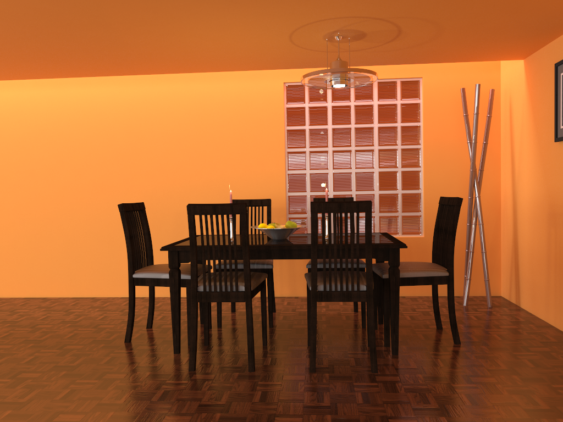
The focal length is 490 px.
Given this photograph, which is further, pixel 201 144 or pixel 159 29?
pixel 201 144

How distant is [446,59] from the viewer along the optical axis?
10.7 ft

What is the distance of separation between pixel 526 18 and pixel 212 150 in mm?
2366

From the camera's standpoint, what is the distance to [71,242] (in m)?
4.06

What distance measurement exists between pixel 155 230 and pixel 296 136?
4.55 ft

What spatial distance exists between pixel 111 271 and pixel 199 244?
1.75 metres

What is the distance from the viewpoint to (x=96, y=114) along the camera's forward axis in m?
4.00

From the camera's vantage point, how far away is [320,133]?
3881 mm

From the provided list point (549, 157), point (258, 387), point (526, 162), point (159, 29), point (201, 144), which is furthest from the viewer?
point (201, 144)

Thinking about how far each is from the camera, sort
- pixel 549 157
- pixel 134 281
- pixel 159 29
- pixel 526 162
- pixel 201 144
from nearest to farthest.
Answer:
pixel 159 29, pixel 134 281, pixel 549 157, pixel 526 162, pixel 201 144

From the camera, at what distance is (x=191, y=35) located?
2668mm

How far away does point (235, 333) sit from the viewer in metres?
2.93

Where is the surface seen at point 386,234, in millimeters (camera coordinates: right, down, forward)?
(643, 143, 2977)

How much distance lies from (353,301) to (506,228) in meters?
1.97

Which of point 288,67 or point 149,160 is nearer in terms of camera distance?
point 288,67

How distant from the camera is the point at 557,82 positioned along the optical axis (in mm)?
2837

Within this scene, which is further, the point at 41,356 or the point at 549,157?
the point at 549,157

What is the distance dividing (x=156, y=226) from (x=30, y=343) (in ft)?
4.62

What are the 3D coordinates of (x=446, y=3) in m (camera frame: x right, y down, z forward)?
(0.77, -0.97, 2.28)

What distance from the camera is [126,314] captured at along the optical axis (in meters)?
3.46

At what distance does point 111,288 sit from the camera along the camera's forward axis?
4052 millimetres

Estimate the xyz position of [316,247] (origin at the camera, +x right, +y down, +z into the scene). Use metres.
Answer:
(0.16, 0.17, 2.27)

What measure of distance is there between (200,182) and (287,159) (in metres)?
0.73
